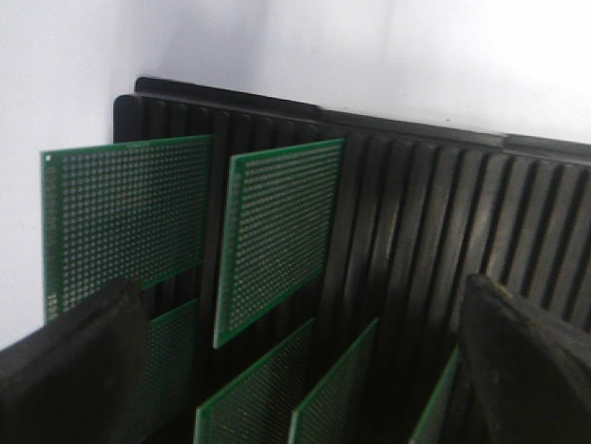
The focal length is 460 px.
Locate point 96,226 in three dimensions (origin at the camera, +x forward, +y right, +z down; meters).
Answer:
(0.158, -0.067, 0.002)

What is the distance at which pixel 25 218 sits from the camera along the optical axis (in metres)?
0.26

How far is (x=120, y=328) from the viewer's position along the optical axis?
89 mm

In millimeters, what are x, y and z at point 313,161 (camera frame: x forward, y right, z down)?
(172, 7, -23)

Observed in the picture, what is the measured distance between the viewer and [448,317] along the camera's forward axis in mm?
204

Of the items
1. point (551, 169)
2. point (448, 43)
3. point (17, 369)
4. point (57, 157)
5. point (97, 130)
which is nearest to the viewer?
point (17, 369)

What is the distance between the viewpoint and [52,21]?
0.24m

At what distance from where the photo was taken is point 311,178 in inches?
6.84

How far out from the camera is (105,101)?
0.787 ft

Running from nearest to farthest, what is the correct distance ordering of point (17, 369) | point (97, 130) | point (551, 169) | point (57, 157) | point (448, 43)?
point (17, 369), point (57, 157), point (551, 169), point (448, 43), point (97, 130)

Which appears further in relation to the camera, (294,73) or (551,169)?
(294,73)

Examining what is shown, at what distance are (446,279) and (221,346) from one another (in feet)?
0.36

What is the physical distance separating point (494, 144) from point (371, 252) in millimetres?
70

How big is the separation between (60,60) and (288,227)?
0.535 ft

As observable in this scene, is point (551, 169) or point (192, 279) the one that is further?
point (192, 279)

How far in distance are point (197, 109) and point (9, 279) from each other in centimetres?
15.9

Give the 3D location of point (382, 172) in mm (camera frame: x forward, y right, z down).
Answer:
(194, 36, -21)

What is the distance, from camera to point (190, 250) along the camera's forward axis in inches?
8.16

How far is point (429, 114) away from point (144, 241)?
0.14 m

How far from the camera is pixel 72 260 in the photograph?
15.4cm

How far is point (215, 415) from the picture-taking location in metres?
0.16

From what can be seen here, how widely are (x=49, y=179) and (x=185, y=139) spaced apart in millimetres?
59

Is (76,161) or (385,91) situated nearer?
(76,161)
